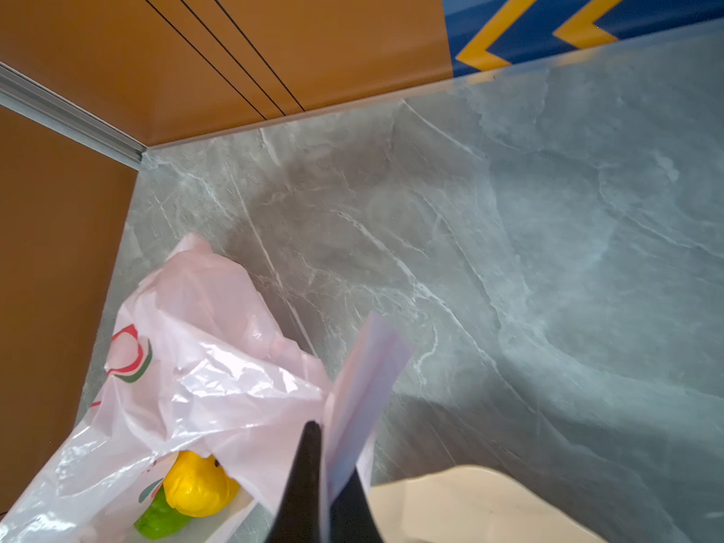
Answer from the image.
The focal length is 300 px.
Prompt: Which of these is closer to the viewer: the surface at x=190, y=107 or the surface at x=627, y=190? Return JSON.
Response: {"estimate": "surface at x=627, y=190"}

Prompt: Which of these is closer to the viewer: the surface at x=302, y=224 or the surface at x=119, y=154? Return JSON.
Response: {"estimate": "surface at x=302, y=224"}

Prompt: Which of these is closer to the viewer: the surface at x=550, y=287 or the surface at x=309, y=213? Return JSON.
Response: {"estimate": "surface at x=550, y=287"}

